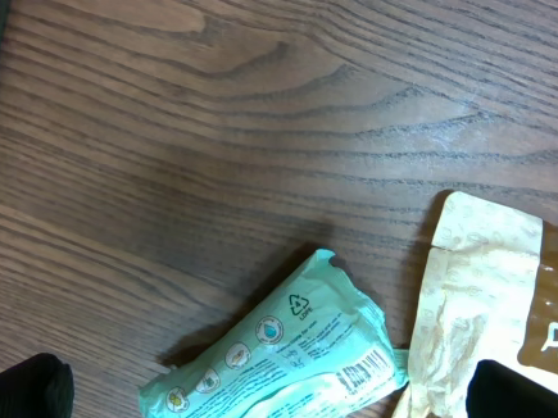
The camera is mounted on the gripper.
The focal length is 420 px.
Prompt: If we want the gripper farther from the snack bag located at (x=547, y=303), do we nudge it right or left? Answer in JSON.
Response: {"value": "left"}

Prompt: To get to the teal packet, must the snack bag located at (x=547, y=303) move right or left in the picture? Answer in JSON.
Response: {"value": "left"}

